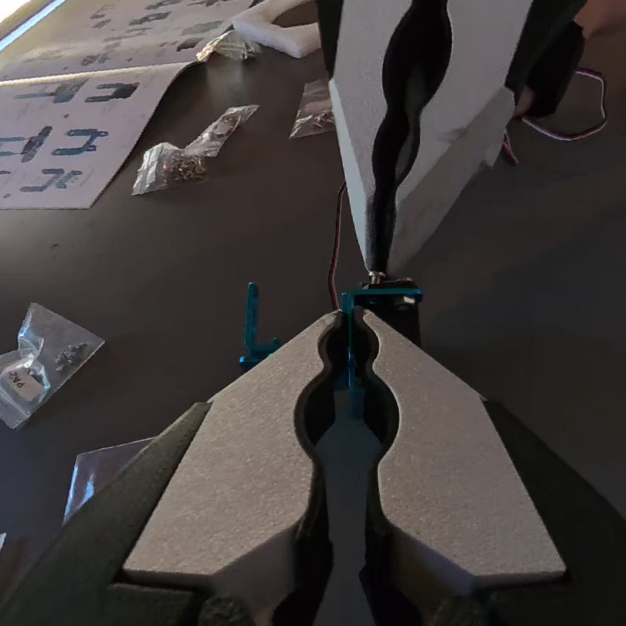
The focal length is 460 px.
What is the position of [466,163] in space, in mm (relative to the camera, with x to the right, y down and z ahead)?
(48, -44, 143)

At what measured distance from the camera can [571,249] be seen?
0.700 feet

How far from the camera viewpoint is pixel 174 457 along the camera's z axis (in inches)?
3.28

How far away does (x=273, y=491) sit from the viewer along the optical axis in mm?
75

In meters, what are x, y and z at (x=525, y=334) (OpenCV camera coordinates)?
(0.093, 0.011, 0.192)

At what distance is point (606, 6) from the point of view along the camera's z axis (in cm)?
17.4

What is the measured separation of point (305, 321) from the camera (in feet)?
0.759

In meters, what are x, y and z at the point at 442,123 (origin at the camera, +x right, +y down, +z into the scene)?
(0.040, -0.055, 0.142)

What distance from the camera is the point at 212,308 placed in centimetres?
25.6

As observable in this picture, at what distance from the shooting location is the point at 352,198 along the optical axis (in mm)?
163

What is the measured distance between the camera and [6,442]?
235 millimetres

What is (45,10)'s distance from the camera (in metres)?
4.019
